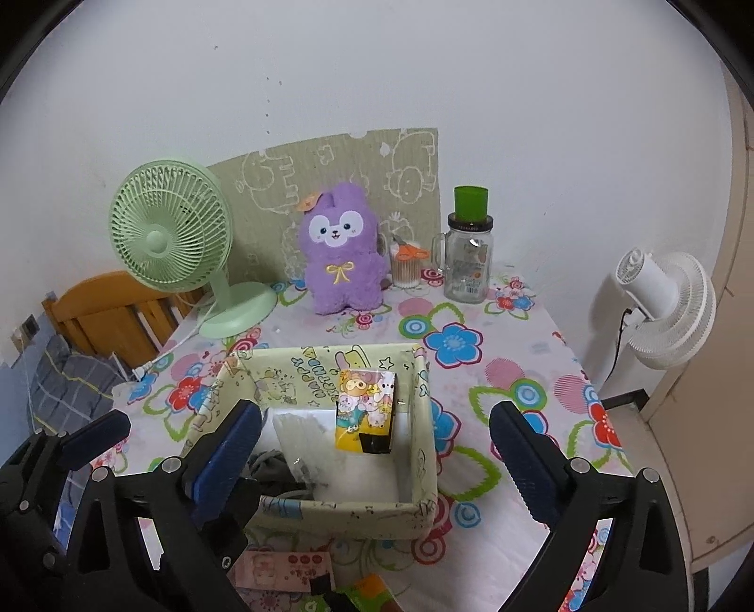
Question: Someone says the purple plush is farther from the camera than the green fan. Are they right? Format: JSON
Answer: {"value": "yes"}

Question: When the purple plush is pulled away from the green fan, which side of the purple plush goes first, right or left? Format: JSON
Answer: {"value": "right"}

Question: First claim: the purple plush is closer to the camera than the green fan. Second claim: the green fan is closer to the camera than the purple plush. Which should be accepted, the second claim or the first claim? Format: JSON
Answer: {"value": "the second claim"}

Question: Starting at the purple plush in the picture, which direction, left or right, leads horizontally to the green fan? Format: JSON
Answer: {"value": "left"}

